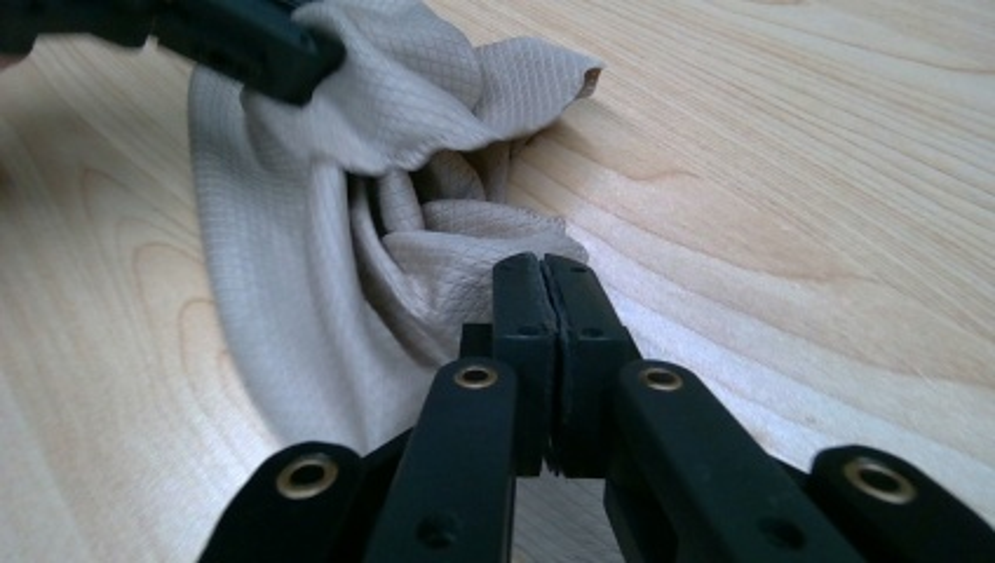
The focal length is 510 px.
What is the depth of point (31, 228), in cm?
16.3
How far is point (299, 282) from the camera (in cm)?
13.7
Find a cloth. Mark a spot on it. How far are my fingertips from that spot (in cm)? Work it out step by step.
Where the fingertips would meet: at (537, 311), depth ≈ 11.2 cm
Cloth: at (360, 226), depth ≈ 12.5 cm
Ahead = object depth - fingertip depth = 12.5 - 11.2 = 1.3 cm
Right of the fingertips ≈ -4.2 cm
Down from the fingertips ≈ -2.0 cm
Straight-line distance = √(ahead² + right² + down²) = √(1.3² + (-4.2)² + (-2.0)²) = 4.8 cm
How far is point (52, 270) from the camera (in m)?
0.154
